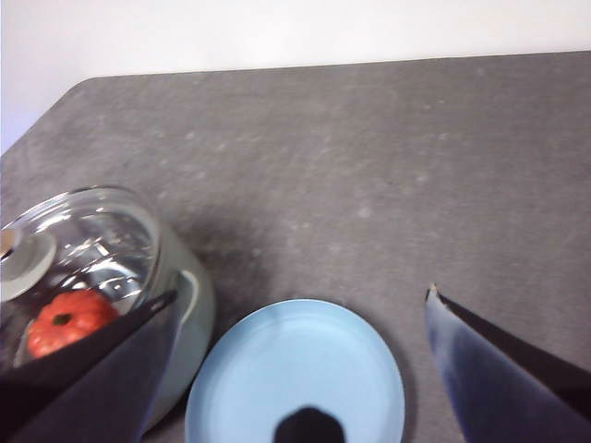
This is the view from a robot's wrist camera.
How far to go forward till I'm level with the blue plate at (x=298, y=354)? 22.9 centimetres more.
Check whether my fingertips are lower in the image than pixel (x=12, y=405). No.
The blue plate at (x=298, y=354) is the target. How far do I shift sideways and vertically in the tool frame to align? You'd move 0.4 centimetres left and 20.8 centimetres down.
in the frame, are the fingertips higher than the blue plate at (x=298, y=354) Yes.
